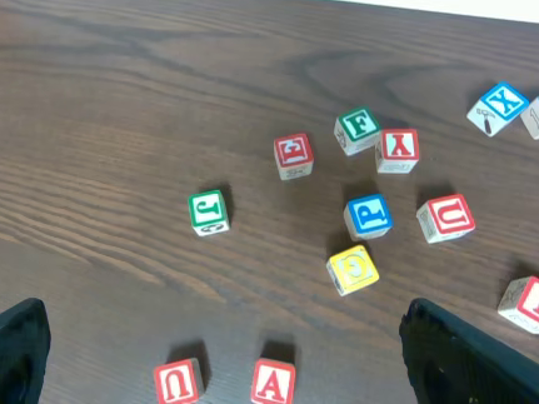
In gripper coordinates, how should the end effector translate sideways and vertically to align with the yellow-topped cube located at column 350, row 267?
Go 103 millimetres right and 134 millimetres down.
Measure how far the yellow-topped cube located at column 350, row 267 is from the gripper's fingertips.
I estimate 255 millimetres.
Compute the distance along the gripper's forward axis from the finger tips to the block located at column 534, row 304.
Still 156 millimetres.
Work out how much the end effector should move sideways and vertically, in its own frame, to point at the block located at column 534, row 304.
It's 232 millimetres right and 142 millimetres down in the gripper's frame.
